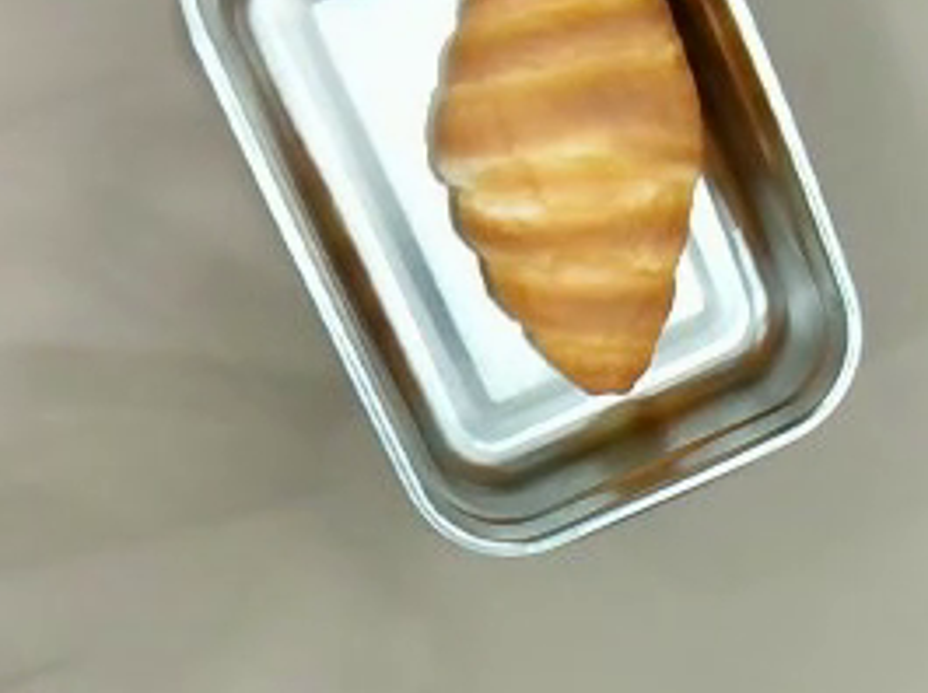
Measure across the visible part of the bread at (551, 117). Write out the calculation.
Real size ~ 6.9 cm
Edges: (440, 97), (701, 146)
Apparent size = sqrt((701 - 440)**2 + (146 - 97)**2) = 266 px
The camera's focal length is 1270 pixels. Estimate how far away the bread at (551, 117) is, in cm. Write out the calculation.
Distance = focal length * real size / apparent size = 1270 * 6.9 / 266 = 32.9 cm
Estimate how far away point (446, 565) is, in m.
0.39
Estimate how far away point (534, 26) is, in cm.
31.1
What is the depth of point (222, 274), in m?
0.36
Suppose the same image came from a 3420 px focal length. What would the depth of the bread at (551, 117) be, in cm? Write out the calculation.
Distance = focal length * real size / apparent size = 3420 * 6.9 / 266 = 88.7 cm
